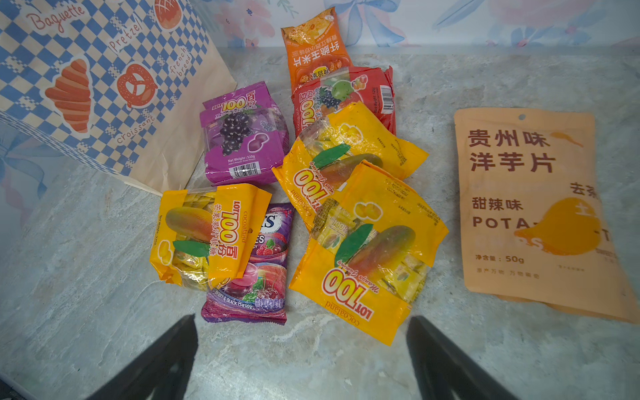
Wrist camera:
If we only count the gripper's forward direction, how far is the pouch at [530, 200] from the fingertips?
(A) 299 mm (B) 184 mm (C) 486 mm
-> (B)
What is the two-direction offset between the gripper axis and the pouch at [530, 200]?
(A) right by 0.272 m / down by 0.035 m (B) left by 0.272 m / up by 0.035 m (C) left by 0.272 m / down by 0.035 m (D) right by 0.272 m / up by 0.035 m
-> (A)
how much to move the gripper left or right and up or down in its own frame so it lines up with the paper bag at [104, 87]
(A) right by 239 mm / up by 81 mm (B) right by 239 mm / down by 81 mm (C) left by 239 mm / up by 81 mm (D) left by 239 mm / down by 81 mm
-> (C)
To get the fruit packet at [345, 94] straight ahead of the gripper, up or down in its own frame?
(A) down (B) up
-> (B)
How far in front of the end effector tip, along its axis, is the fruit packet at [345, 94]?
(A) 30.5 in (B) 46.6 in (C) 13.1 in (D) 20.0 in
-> (C)
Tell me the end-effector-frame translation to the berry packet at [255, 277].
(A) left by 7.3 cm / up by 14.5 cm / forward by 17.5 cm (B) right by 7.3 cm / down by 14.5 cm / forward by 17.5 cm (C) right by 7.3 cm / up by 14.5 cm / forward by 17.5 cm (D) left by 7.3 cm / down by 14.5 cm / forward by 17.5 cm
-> (D)
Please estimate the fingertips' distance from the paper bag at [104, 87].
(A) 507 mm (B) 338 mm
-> (B)
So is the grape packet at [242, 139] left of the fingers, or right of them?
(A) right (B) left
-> (B)
